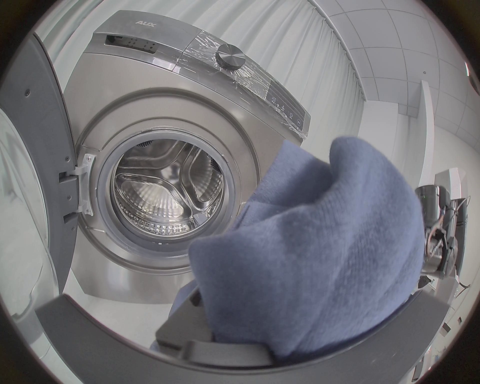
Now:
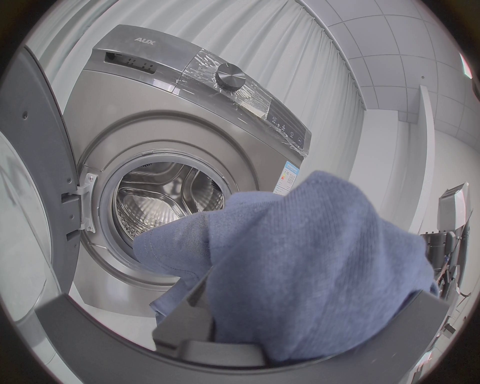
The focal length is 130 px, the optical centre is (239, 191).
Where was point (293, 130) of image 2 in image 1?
[292, 111]
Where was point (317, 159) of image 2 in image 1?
[315, 147]
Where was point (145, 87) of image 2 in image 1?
[146, 66]
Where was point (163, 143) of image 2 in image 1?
[163, 120]
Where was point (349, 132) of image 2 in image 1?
[348, 121]
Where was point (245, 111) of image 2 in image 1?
[245, 90]
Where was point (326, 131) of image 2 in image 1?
[325, 119]
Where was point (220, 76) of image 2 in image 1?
[221, 55]
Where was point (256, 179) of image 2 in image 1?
[255, 159]
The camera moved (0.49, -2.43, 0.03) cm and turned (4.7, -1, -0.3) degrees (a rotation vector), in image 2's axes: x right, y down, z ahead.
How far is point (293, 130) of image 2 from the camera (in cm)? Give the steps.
In image 1: (292, 111)
Lens distortion: too large to triangulate
Depth ≈ 30.8 cm
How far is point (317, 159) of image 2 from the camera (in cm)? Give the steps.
In image 1: (315, 147)
Lens distortion: too large to triangulate
Depth ≈ 119.5 cm
